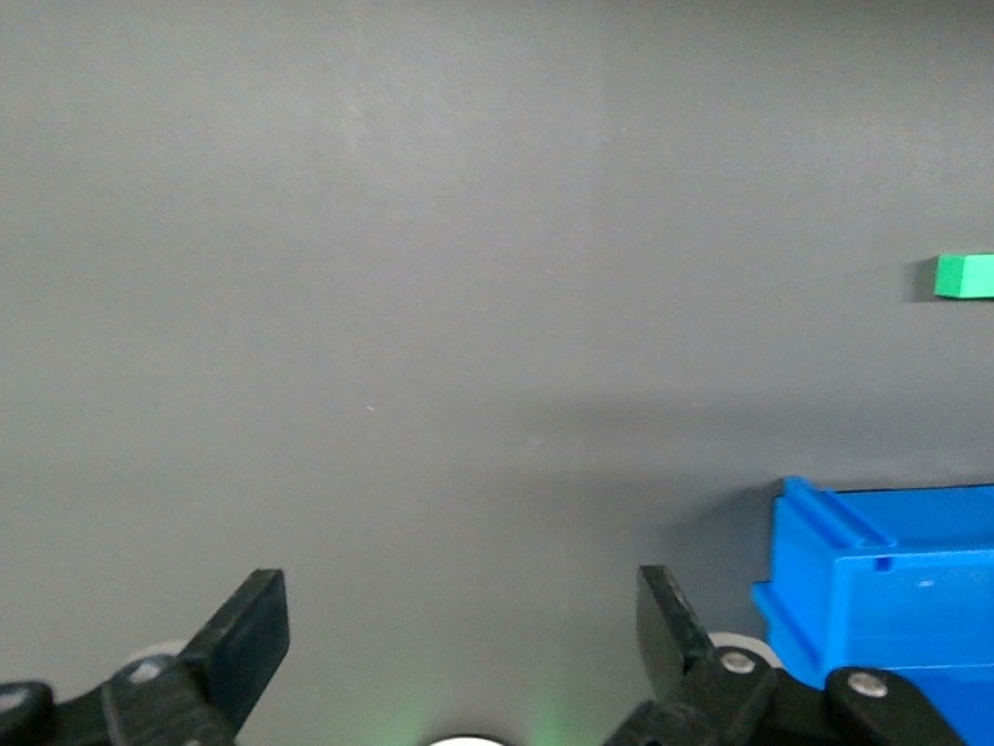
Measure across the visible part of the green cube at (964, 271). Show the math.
Actual size ≈ 3.5 cm
Endpoints: (964, 255), (964, 297)
Size in the image = 297 − 255 = 42 px
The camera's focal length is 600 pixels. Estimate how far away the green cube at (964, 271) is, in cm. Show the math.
Distance = focal length × actual size / size in the image = 600 × 3.5 / 42 = 50.0 cm
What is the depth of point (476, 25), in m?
0.497
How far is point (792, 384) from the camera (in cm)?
56.0
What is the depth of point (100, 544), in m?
0.607
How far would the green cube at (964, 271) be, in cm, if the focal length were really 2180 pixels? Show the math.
Distance = focal length × actual size / size in the image = 2180 × 3.5 / 42 = 181.7 cm
